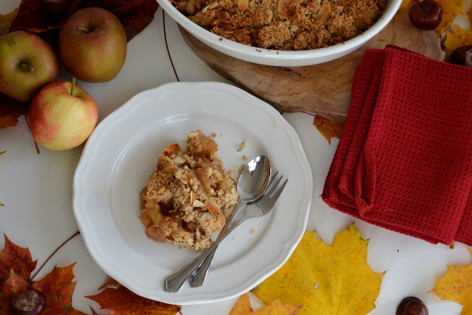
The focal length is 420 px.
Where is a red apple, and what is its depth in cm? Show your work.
Pixel: (92, 45)
Edge pixels: (88, 8), (96, 81)
Apparent span = √((96 - 88)² + (81 - 8)²) = 73 px
Physical span ≈ 6.5 cm
Distance from the camera = focal length · physical span / apparent span = 420 · 6.5 / 73 = 37.4 cm
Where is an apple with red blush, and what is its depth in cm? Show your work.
Pixel: (62, 116)
Edge pixels: (41, 144), (81, 87)
Apparent span = √((81 - 41)² + (144 - 87)²) = 70 px
Physical span ≈ 5.9 cm
Distance from the camera = focal length · physical span / apparent span = 420 · 5.9 / 70 = 35.4 cm
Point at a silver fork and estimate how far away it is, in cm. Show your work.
Pixel: (198, 261)
Edge pixels: (165, 290), (287, 180)
Apparent span = √((287 - 165)² + (290 - 180)²) = 164 px
Physical span ≈ 14.3 cm
Distance from the camera = focal length · physical span / apparent span = 420 · 14.3 / 164 = 36.6 cm
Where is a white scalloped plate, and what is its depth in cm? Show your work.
Pixel: (138, 159)
Edge pixels: (73, 205), (309, 171)
Apparent span = √((309 - 73)² + (205 - 171)²) = 238 px
Physical span ≈ 21.6 cm
Distance from the camera = focal length · physical span / apparent span = 420 · 21.6 / 238 = 38.1 cm
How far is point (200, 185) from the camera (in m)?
0.360
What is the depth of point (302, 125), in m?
0.415
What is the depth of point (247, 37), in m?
0.367
